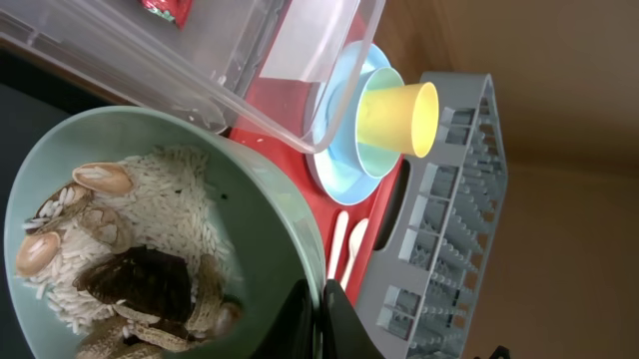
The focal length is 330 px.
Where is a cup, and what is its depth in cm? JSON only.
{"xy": [397, 120], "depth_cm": 31.5}
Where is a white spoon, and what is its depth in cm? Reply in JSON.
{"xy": [357, 232], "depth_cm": 43.6}
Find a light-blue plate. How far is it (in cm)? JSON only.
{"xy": [344, 182], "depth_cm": 39.2}
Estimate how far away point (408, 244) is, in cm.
46.0
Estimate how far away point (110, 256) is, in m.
0.128
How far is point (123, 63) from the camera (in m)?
0.189
